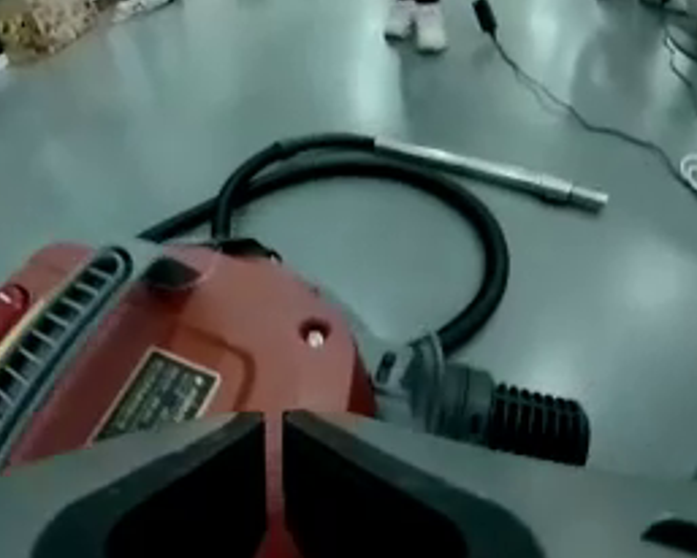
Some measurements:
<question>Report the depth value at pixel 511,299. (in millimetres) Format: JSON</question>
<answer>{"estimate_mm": 700}</answer>
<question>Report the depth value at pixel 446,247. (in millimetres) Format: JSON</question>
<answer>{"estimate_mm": 776}</answer>
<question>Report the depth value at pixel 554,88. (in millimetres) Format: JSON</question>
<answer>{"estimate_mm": 1104}</answer>
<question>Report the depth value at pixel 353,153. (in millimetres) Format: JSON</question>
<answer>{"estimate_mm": 939}</answer>
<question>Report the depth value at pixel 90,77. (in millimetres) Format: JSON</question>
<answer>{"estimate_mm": 1452}</answer>
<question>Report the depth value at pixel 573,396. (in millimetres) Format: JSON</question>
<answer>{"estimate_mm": 597}</answer>
